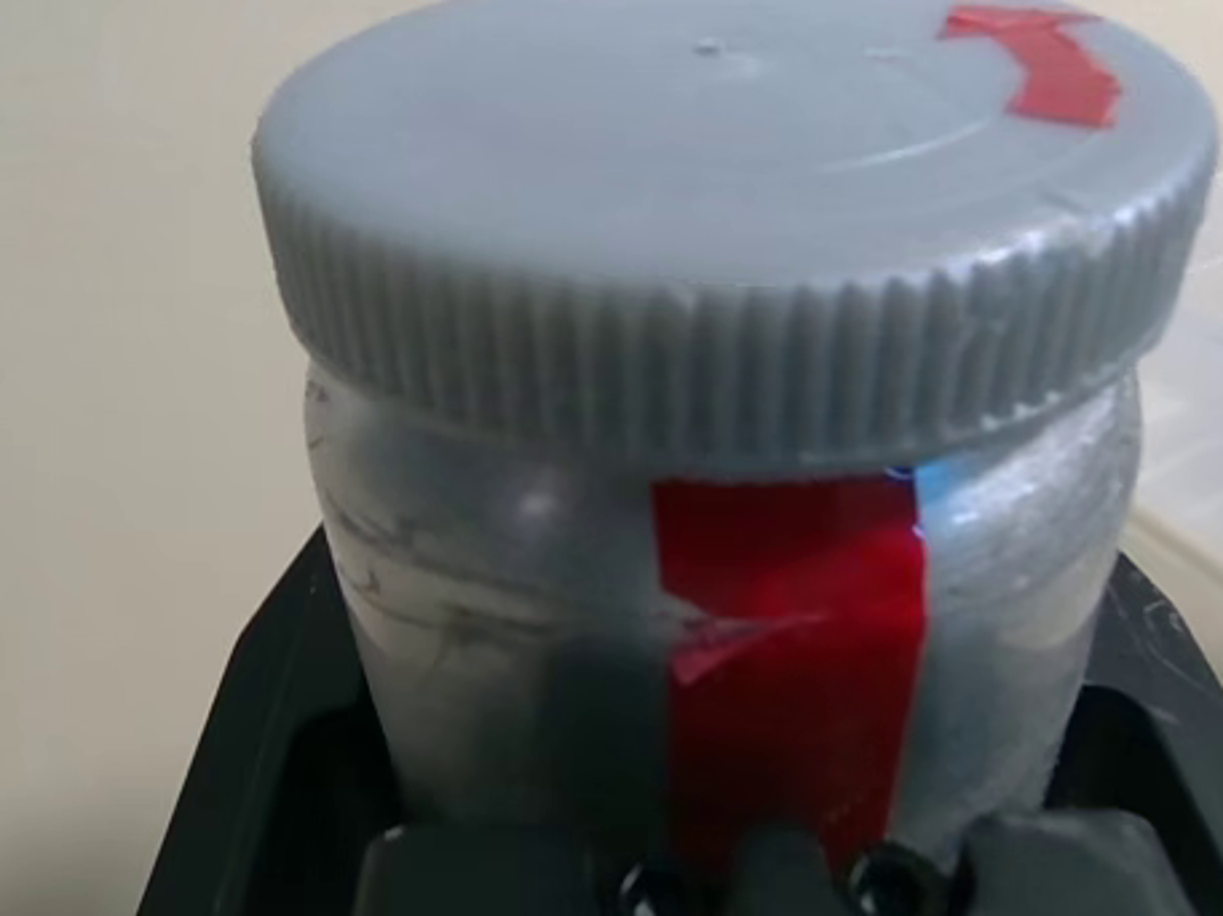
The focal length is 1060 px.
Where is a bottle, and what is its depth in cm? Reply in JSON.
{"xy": [726, 295], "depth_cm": 5.1}
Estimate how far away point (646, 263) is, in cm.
5.2
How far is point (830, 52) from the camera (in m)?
0.074
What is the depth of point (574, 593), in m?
0.061
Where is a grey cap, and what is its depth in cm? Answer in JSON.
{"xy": [726, 220], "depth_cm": 5.5}
